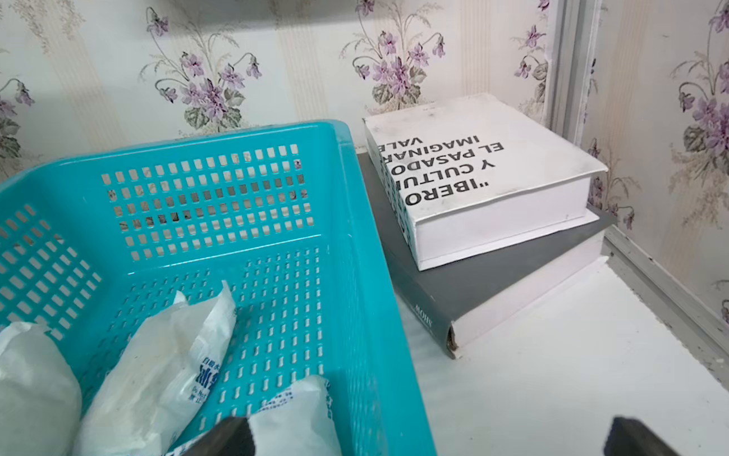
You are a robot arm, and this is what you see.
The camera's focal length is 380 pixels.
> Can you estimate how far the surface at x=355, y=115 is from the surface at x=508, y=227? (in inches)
I'd say 11.0 in.
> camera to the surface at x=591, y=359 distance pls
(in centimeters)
Approximately 23.4 cm.
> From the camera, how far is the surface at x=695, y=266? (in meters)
Estimated at 0.318 m.
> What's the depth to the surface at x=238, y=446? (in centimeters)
The depth is 9.8 cm.
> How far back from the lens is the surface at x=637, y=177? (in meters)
Somewhere near 0.377 m.
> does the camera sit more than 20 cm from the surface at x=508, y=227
Yes
